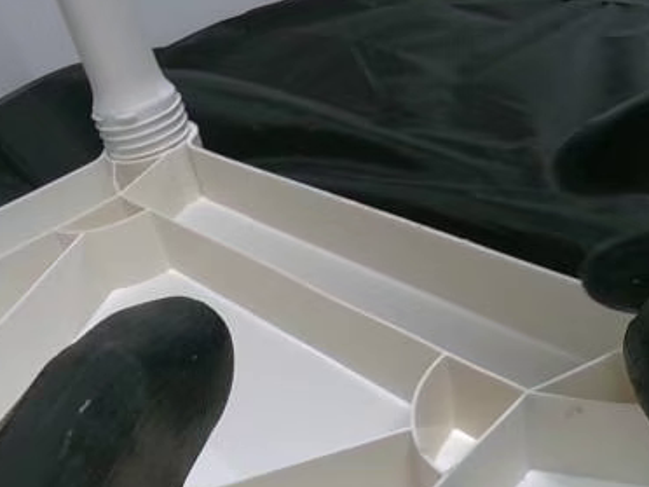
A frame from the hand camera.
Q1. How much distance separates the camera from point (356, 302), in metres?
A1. 0.290 m.

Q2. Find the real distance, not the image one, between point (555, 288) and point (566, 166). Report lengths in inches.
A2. 2.4 in.

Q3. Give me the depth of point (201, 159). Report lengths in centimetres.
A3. 39.0 cm.

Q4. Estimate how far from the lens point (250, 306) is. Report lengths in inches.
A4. 12.2 in.

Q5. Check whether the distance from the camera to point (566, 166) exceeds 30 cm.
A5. No.

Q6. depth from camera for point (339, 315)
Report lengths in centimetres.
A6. 26.1 cm.

